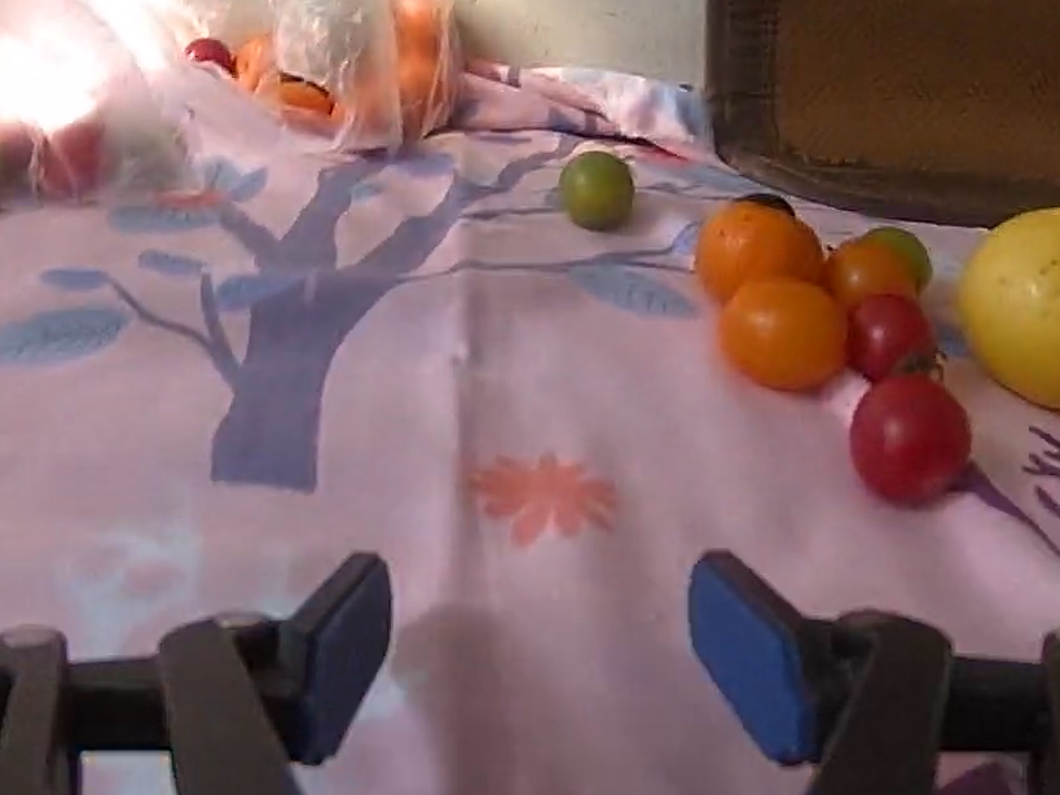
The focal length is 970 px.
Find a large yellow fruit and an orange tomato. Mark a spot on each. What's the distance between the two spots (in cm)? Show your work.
Large yellow fruit: pixel (1052, 298), depth ≈ 24.8 cm
Orange tomato: pixel (779, 328), depth ≈ 25.1 cm
Offset in the image plane ≈ 8.2 cm
Depth offset = 25.1 - 24.8 = 0.3 cm
Distance = √(offset in the image plane² + depth offset²) = √(8.2² + 0.3²) = 8.2 cm
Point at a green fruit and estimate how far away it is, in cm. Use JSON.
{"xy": [593, 181], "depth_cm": 34.1}
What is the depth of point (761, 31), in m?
0.467
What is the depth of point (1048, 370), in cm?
25.2
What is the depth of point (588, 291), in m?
0.298
